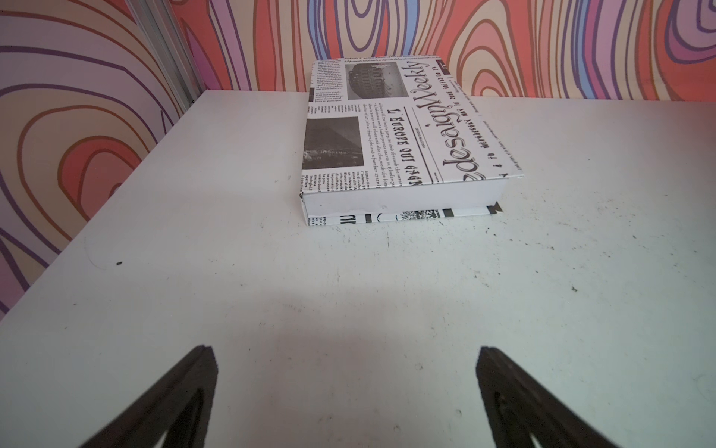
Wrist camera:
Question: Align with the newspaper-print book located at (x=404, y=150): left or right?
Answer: Right.

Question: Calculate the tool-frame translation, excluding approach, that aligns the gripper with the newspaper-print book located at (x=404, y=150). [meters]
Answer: Right by 0.039 meters, then up by 0.040 meters.

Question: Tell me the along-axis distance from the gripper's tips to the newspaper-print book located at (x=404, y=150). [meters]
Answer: 0.161 meters.

